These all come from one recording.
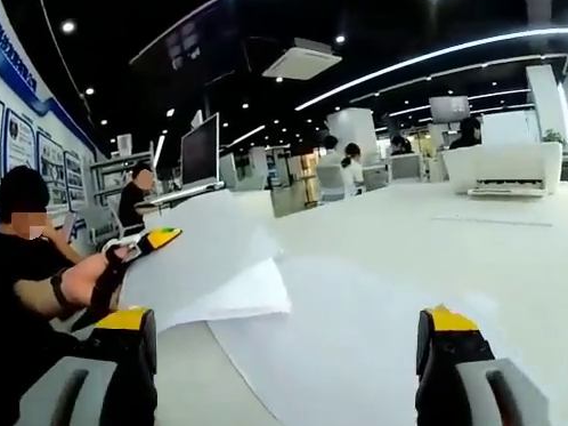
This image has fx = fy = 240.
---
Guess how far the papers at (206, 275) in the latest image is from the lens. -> approximately 219mm
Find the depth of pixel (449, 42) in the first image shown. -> approximately 2378mm
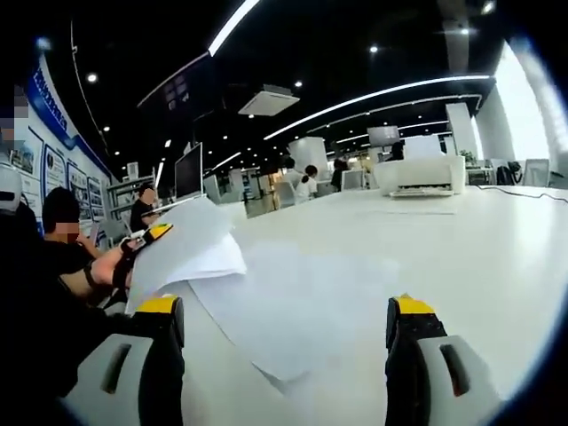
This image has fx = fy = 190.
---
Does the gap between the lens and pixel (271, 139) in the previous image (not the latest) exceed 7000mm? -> nope
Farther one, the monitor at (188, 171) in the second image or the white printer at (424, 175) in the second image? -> the monitor
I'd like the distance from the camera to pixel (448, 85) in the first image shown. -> approximately 4050mm
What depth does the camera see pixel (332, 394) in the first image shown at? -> approximately 120mm
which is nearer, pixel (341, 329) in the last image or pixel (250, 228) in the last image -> pixel (341, 329) in the last image
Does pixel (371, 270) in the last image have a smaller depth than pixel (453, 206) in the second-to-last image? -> yep
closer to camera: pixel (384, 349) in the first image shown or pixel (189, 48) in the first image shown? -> pixel (384, 349) in the first image shown
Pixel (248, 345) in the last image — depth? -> approximately 124mm
